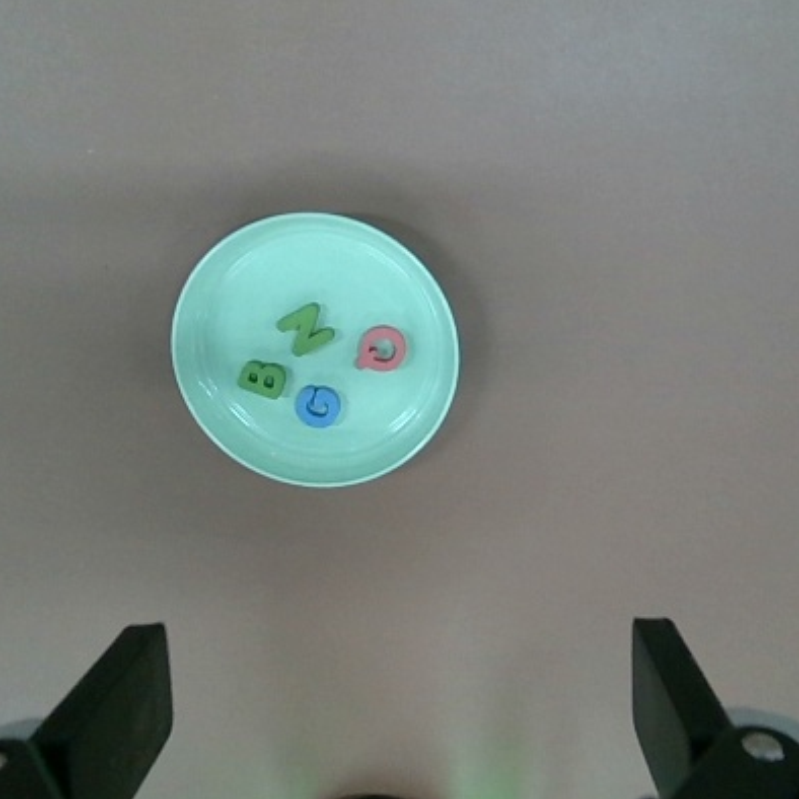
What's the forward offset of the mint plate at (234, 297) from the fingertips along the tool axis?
approx. 39.8 cm
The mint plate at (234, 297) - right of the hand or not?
no
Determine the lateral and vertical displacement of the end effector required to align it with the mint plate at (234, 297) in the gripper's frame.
left: 13.9 cm; up: 5.0 cm
